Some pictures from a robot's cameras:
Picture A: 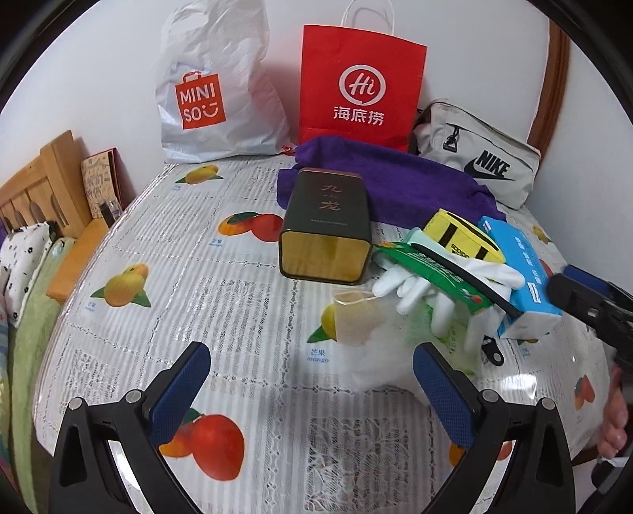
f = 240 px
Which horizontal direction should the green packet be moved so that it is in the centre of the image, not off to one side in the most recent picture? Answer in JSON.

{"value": "left"}

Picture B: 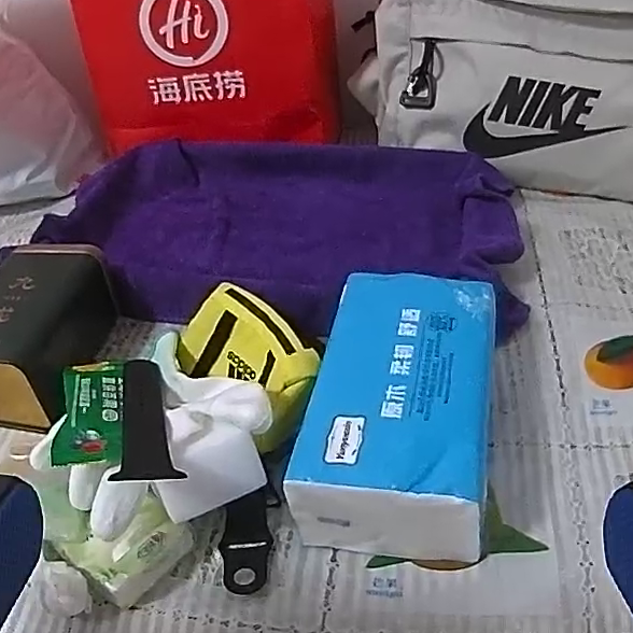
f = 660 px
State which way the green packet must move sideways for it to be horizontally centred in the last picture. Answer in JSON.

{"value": "right"}

